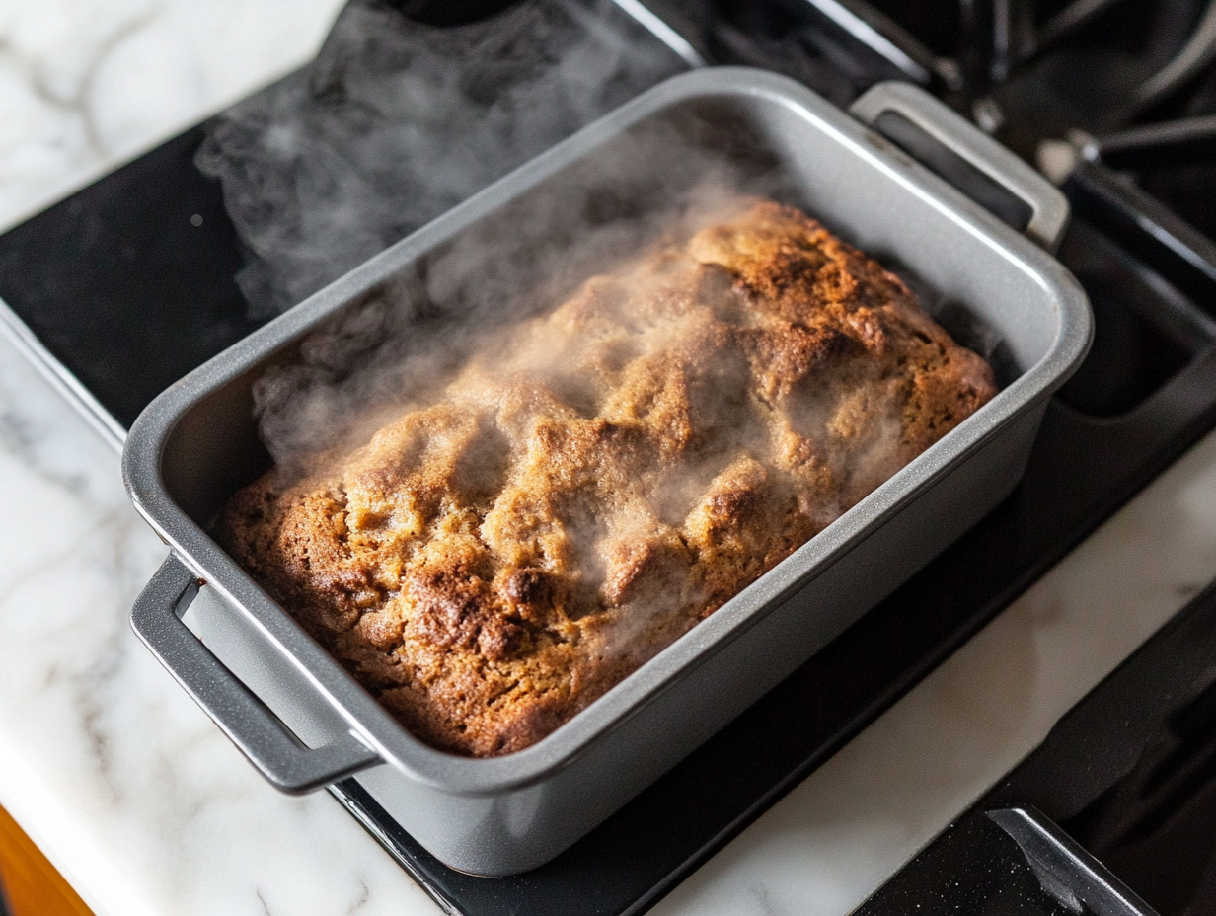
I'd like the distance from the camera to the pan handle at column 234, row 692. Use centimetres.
~48.5 cm
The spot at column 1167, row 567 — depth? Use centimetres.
~60.8 cm
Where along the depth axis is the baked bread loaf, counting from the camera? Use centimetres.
~53.4 cm
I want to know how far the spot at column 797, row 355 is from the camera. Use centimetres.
~55.9 cm
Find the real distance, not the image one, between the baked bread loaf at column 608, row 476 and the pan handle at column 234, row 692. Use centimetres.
~12.0 cm
